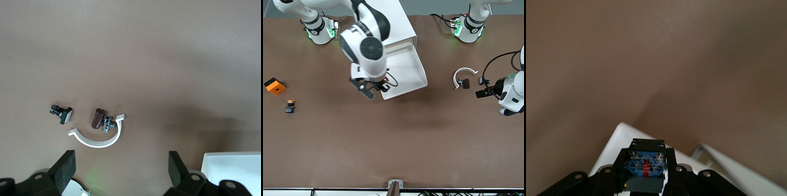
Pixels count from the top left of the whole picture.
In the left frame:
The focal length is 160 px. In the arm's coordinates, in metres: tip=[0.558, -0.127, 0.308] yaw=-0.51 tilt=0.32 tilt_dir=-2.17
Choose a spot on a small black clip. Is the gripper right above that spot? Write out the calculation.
Small black clip: pixel (63, 113)
Going straight down, the gripper lands at: (130, 77)
Offset right in the image ≈ -0.207 m
Offset up in the image ≈ -0.103 m
Image right, in the arm's axes = (cos(yaw), sin(yaw)) = (cos(-0.51), sin(-0.51)) = (0.873, -0.488)
Image up, in the arm's axes = (-sin(yaw), cos(yaw)) = (0.488, 0.873)
Move = offset right · image right + offset up · image up = -0.207 · (0.873, -0.488) + (-0.103) · (0.488, 0.873) = (-0.231, 0.011) m
Goal = tip + move = (0.558, -0.127) + (-0.231, 0.011) = (0.327, -0.116) m
Length of the move = √((-0.231)² + 0.011²) = 0.231 m
Lined up (within 0.02 m)? 0.231 ≥ 0.02, so no
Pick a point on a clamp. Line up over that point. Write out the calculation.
Clamp: pixel (98, 143)
Going straight down, the gripper lands at: (130, 77)
Offset right in the image ≈ -0.119 m
Offset up in the image ≈ -0.232 m
Image right, in the arm's axes = (cos(yaw), sin(yaw)) = (cos(-0.51), sin(-0.51)) = (0.873, -0.488)
Image up, in the arm's axes = (-sin(yaw), cos(yaw)) = (0.488, 0.873)
Move = offset right · image right + offset up · image up = -0.119 · (0.873, -0.488) + (-0.232) · (0.488, 0.873) = (-0.217, -0.144) m
Goal = tip + move = (0.558, -0.127) + (-0.217, -0.144) = (0.341, -0.271) m
Length of the move = √((-0.217)² + (-0.144)²) = 0.260 m
Lined up to begin with (within 0.02 m)? 0.260 ≥ 0.02, so no
